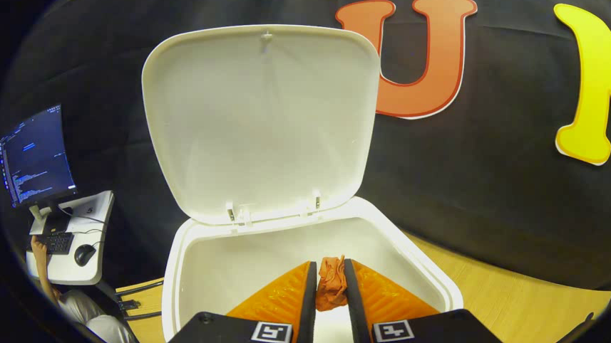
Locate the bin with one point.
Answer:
(301, 254)

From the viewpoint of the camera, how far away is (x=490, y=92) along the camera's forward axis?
25.9 centimetres

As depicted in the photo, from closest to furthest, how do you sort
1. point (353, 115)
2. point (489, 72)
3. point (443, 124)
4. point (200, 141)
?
1. point (200, 141)
2. point (353, 115)
3. point (489, 72)
4. point (443, 124)

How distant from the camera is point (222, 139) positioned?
178mm

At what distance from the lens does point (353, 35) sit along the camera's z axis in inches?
5.89

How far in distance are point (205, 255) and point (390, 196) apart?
41.7 cm

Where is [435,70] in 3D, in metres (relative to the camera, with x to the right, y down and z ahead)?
(0.226, -0.204, 0.321)

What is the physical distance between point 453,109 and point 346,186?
26.3 centimetres

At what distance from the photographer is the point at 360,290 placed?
0.107 meters

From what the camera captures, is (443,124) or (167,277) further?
(443,124)

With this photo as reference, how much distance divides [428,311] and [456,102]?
37.8cm

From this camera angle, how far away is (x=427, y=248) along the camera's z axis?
1.571 ft

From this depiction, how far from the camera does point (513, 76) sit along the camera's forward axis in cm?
21.5

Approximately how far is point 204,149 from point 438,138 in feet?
1.243

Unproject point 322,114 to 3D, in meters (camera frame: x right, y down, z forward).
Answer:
(0.014, -0.055, 0.190)

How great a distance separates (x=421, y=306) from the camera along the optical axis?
82 mm

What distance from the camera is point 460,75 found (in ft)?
0.953

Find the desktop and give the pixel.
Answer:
[514,304]

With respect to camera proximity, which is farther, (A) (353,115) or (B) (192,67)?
(A) (353,115)
